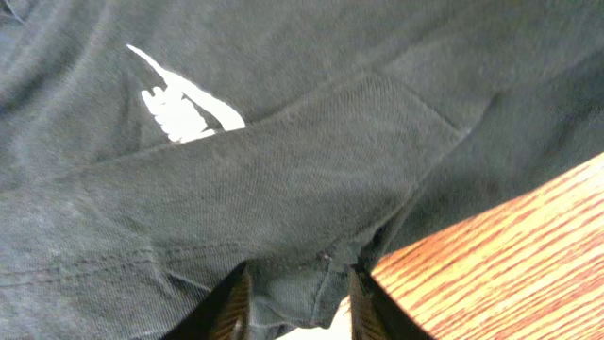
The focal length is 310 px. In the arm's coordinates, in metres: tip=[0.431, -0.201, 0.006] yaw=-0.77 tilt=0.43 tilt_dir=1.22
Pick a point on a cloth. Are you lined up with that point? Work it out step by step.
Cloth: pixel (380, 114)
Spot straight below the gripper: (303, 268)
Gap right in the picture ≈ 0.024 m
Gap up in the picture ≈ 0.051 m
Picture right, in the arm's axes = (cos(yaw), sin(yaw)) = (cos(-0.77), sin(-0.77)) = (0.718, -0.696)
Picture up, in the arm's axes = (-sin(yaw), cos(yaw)) = (0.696, 0.718)
Move = gap right · picture right + gap up · picture up = 0.024 · (0.718, -0.696) + 0.051 · (0.696, 0.718) = (0.053, 0.020) m
Target = tip + move = (0.431, -0.201) + (0.053, 0.020) = (0.484, -0.181) m
Length of the move = √(0.053² + 0.020²) = 0.057 m
Lined up (within 0.02 m)? 0.057 ≥ 0.02, so no
